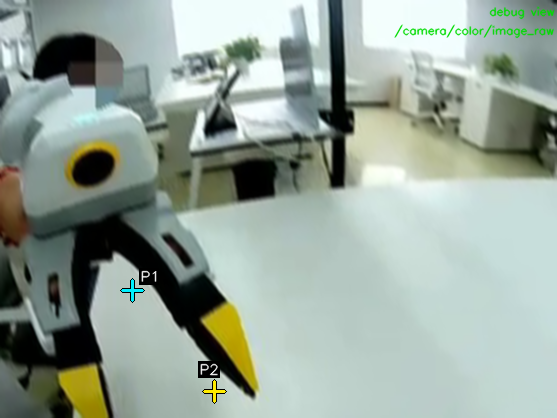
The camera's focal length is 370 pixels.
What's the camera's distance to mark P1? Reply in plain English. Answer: In this image, the depth of mark P1 is roughly 0.47 metres.
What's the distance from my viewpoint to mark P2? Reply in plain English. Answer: The range from the camera to mark P2 is 0.32 metres.
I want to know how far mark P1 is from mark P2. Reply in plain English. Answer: In the real scene, mark P1 and mark P2 are separated by 0.21 metres, point to point.
